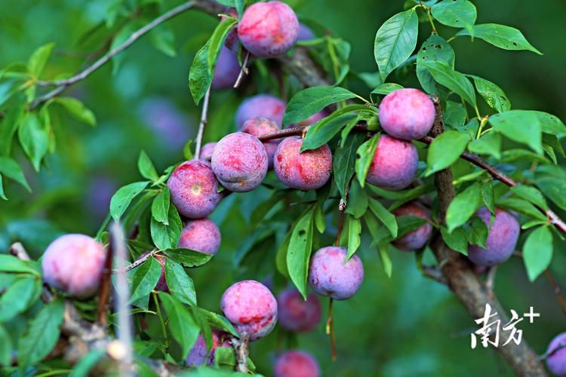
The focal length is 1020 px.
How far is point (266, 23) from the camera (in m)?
0.749
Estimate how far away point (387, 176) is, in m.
0.712
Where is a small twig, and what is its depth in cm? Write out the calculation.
Location: (105, 286)
Endpoints: (100, 325), (111, 240)
Apparent size = √((111 - 100)² + (325 - 240)²) = 86 px
True size ≈ 5.4 cm
Distance from the camera = focal length × true size / apparent size = 1020 × 5.4 / 86 = 64.0 cm
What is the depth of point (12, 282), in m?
0.645
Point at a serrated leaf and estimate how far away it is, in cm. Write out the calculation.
Location: (300, 251)
Endpoints: (302, 296), (307, 210)
Apparent size = √((307 - 302)² + (296 - 210)²) = 86 px
True size ≈ 6.6 cm
Distance from the camera = focal length × true size / apparent size = 1020 × 6.6 / 86 = 78.3 cm
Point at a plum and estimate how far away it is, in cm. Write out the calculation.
Location: (74, 265)
Endpoints: (44, 252), (101, 276)
Apparent size = √((101 - 44)² + (276 - 252)²) = 62 px
True size ≈ 3.9 cm
Distance from the camera = focal length × true size / apparent size = 1020 × 3.9 / 62 = 64.2 cm
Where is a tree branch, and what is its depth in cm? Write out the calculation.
Location: (471, 281)
Endpoints: (435, 100), (518, 374)
Apparent size = √((518 - 435)² + (374 - 100)²) = 286 px
True size ≈ 23.9 cm
Distance from the camera = focal length × true size / apparent size = 1020 × 23.9 / 286 = 85.2 cm
